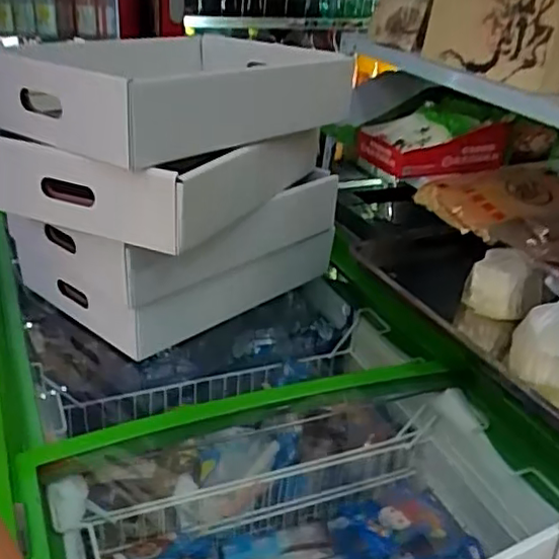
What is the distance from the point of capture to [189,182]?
0.81m

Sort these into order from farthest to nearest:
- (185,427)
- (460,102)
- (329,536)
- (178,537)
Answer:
(460,102) > (329,536) > (178,537) > (185,427)

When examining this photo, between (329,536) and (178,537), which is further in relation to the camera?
(329,536)

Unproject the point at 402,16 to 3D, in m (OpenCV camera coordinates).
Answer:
(0.265, -0.569, 1.427)

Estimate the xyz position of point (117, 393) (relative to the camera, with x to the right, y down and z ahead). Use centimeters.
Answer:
(-28.5, 20.1, 110.4)

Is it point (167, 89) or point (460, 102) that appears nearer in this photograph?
point (167, 89)

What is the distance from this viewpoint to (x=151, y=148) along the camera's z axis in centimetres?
87.2

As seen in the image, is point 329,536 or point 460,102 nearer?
point 329,536

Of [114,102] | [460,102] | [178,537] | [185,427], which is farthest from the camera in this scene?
[460,102]

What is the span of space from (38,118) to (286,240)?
475 mm

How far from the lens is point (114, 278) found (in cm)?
90.5

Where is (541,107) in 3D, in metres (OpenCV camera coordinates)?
(0.473, -0.310, 1.196)

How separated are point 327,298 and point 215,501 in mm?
570

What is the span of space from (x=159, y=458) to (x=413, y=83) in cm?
106.8

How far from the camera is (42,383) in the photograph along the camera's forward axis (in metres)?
1.04

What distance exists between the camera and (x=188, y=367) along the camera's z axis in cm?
125.3

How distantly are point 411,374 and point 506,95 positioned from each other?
56.0 centimetres

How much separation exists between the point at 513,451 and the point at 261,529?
0.43m

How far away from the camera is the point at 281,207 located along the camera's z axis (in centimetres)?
109.7

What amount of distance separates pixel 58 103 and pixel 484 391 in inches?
29.67

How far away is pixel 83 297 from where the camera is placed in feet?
3.35

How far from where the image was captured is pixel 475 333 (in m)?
1.14

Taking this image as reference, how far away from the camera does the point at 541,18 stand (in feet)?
3.68
